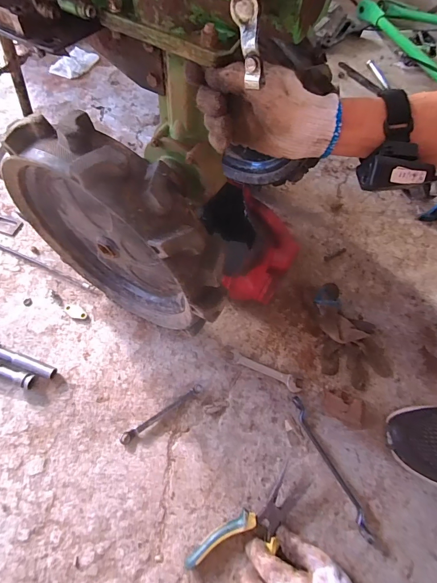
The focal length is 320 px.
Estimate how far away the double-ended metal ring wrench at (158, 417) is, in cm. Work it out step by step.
Opposite edges: (119, 443), (200, 386)
Actual span across the line of sight: about 15.1 cm
Span in pixels = sqrt((200 - 119)^2 + (443 - 386)^2) = 99 px
Distance from the camera = focal length * actual span / span in pixels = 320 * 15.1 / 99 = 48.8 cm
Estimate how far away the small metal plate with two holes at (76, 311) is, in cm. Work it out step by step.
Opposite edges: (63, 310), (87, 314)
Actual span across the line of sight: about 4.3 cm
Span in pixels = sqrt((87 - 63)^2 + (314 - 310)^2) = 24 px
Distance from the camera = focal length * actual span / span in pixels = 320 * 4.3 / 24 = 57.3 cm
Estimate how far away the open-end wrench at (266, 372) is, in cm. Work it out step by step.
Opposite edges: (229, 351), (300, 388)
Actual span across the line of sight: about 13.4 cm
Span in pixels = sqrt((300 - 229)^2 + (388 - 351)^2) = 80 px
Distance from the camera = focal length * actual span / span in pixels = 320 * 13.4 / 80 = 53.6 cm
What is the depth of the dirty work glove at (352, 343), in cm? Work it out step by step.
Opposite edges: (323, 284), (363, 390)
Actual span across the line of sight: about 20.1 cm
Span in pixels = sqrt((363 - 323)^2 + (390 - 284)^2) = 113 px
Distance from the camera = focal length * actual span / span in pixels = 320 * 20.1 / 113 = 56.9 cm
